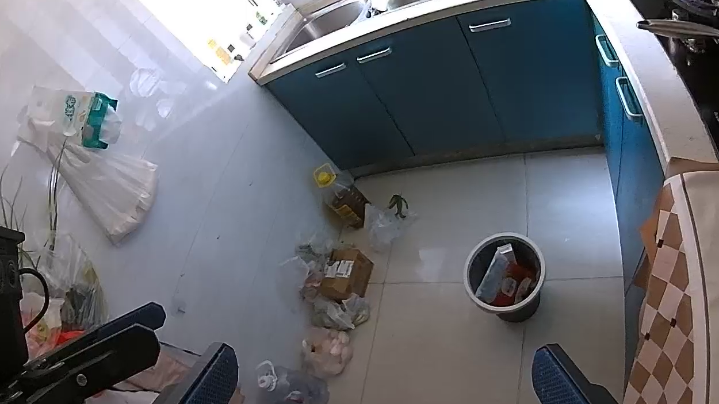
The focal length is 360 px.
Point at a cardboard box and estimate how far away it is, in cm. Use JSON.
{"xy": [350, 270], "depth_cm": 137.6}
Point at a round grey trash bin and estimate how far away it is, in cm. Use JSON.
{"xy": [528, 255], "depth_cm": 101.4}
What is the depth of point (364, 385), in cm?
126.1
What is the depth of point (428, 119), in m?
1.31
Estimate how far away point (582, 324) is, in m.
1.00
